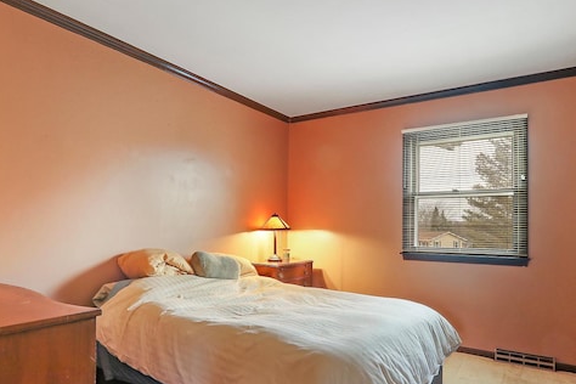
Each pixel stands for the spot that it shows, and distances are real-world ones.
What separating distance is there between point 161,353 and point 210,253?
139 cm

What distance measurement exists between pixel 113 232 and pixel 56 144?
0.72 m

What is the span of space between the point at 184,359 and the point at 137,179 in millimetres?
1682

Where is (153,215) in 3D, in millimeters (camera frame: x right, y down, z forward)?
(-1110, 209, 3183)

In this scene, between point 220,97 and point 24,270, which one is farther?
point 220,97

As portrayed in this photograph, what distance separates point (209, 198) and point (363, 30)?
6.75ft

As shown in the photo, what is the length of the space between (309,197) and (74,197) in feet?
8.10

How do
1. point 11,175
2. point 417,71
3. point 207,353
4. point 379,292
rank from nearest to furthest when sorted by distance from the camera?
point 207,353 → point 11,175 → point 417,71 → point 379,292

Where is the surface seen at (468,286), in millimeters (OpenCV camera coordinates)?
(1712, 892, 3250)

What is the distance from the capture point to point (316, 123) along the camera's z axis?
448 centimetres

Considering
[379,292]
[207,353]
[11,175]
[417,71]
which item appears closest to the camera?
[207,353]

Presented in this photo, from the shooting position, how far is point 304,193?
4.50 metres

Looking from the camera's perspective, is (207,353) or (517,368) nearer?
(207,353)

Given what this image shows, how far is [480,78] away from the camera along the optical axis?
3236 millimetres

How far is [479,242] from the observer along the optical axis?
3.28 meters

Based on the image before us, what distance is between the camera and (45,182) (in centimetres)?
258

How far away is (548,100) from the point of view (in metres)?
3.03

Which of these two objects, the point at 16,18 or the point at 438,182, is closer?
the point at 16,18

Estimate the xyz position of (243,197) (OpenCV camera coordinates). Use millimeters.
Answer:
(-462, 69, 4020)

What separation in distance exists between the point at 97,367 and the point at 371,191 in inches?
113

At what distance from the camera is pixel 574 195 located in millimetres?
2843

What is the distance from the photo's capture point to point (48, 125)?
2.62 m

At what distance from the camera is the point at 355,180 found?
4085 millimetres
